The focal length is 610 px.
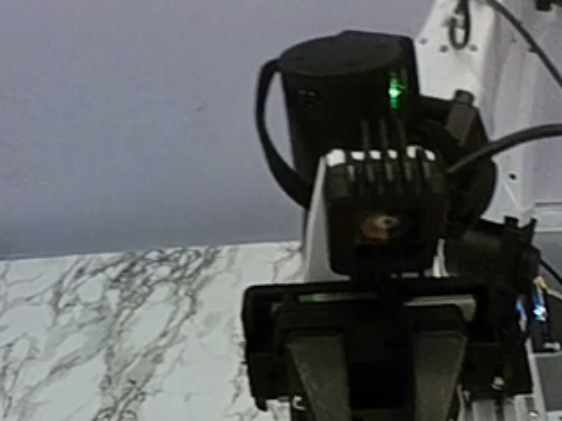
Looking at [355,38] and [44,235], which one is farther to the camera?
[44,235]

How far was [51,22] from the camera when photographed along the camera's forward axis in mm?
712

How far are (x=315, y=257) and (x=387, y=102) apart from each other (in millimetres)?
75

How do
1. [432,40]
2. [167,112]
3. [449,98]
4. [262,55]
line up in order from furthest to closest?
[167,112] > [262,55] > [432,40] > [449,98]

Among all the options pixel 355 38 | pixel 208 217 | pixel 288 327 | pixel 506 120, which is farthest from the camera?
pixel 208 217

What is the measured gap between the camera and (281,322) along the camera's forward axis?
0.220 metres

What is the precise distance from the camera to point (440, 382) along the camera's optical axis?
0.198 meters

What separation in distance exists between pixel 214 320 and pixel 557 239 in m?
0.431

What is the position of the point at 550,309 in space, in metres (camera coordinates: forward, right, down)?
(0.614, 0.294, 0.102)

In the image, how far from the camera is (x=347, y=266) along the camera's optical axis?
0.651ft

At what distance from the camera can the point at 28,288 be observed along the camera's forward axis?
31.37 inches

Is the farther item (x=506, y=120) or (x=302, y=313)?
(x=506, y=120)

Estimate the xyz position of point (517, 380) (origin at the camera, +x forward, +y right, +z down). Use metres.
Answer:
(0.543, 0.230, 0.159)

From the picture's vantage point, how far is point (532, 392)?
0.530 m

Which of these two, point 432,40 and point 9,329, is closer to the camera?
point 432,40

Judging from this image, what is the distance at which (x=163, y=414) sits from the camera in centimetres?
57.9

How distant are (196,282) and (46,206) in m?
0.300

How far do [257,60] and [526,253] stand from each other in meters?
0.387

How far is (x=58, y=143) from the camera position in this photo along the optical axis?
31.99 inches

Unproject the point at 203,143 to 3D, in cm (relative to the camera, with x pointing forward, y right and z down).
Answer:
(79.2, -10.1, -8.8)

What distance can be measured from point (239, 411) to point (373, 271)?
1.360ft

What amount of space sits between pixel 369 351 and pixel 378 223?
6.6cm

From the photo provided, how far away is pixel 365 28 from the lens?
0.682 m
